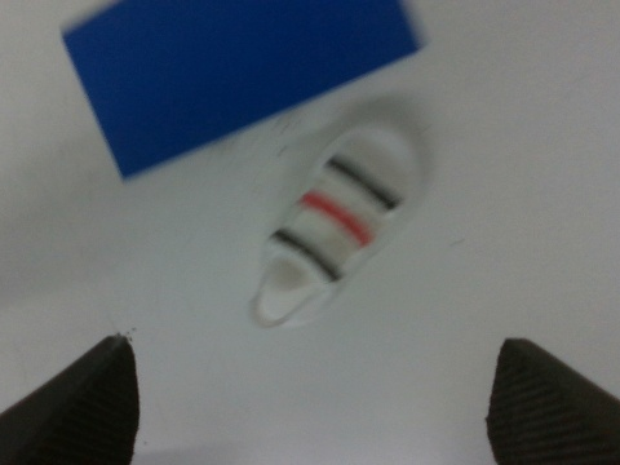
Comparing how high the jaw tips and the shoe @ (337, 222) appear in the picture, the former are lower.
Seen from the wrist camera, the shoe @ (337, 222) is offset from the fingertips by 0.019 metres to the right.
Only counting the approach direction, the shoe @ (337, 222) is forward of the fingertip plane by 0.148 metres.
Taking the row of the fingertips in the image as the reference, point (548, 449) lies below it.
